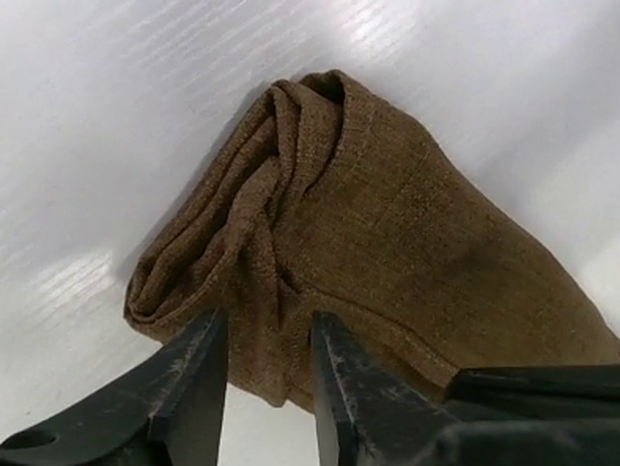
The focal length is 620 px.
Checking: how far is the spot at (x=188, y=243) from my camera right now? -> about 16.2 cm
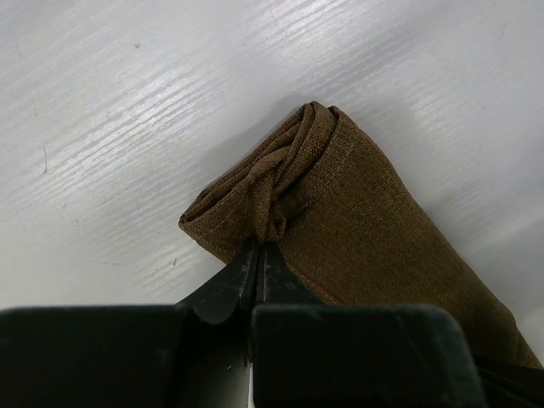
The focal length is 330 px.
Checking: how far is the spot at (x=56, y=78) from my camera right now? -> about 13.2 cm
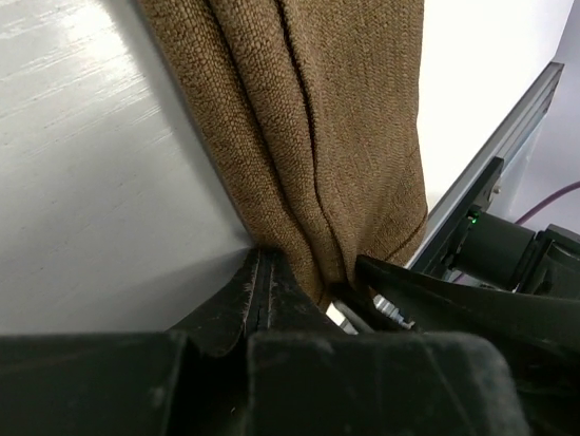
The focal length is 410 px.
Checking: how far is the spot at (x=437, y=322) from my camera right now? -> about 14.7 cm
